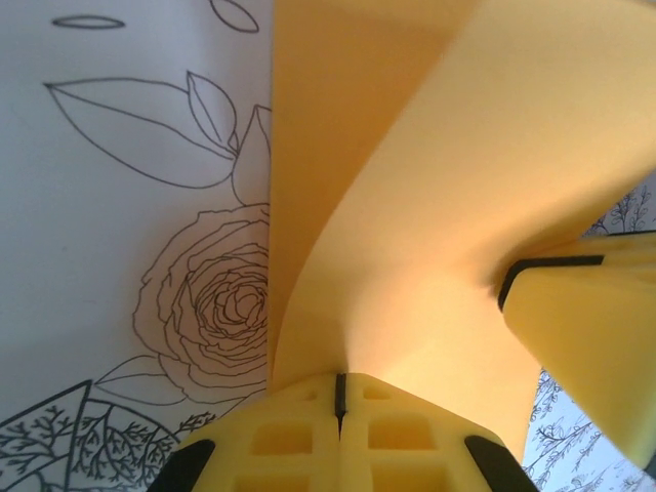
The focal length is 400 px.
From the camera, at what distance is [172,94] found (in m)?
0.058

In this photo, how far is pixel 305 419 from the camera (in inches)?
2.72

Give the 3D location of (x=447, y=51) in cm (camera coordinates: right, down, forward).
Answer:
(2.3, -3.8, 7.7)

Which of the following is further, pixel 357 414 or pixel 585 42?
pixel 585 42

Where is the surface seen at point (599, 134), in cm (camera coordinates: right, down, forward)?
(7.3, -3.1, 10.8)

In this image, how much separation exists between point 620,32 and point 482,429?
98mm

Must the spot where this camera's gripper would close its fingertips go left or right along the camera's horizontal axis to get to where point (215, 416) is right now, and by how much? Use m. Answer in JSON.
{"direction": "left", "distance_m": 0.025}

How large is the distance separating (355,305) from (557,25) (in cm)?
7.6

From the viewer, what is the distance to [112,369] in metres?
0.067

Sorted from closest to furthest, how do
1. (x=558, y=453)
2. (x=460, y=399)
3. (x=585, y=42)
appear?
(x=585, y=42)
(x=460, y=399)
(x=558, y=453)

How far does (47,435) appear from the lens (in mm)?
66

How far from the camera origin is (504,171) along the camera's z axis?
0.095 m

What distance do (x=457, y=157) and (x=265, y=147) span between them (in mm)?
43

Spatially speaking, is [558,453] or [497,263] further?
[558,453]

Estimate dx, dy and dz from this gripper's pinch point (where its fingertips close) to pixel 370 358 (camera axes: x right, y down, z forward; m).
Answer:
(0.008, -0.007, 0.002)

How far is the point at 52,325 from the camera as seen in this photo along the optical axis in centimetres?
6.0

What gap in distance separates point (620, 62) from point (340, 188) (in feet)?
0.271

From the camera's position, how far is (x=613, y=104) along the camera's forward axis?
105 mm

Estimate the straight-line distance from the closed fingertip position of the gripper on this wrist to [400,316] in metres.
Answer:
0.023

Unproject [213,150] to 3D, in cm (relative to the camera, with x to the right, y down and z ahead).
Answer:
(-1.9, -1.5, 6.3)

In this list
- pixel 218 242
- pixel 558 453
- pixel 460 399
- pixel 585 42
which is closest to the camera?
pixel 218 242

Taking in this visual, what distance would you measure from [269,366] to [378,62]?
0.206 feet

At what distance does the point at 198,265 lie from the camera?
0.068 m

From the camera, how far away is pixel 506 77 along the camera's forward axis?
0.086m

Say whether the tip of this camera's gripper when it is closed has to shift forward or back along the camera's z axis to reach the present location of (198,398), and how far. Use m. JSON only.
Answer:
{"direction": "back", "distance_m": 0.017}

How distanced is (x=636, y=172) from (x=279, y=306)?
0.401 feet
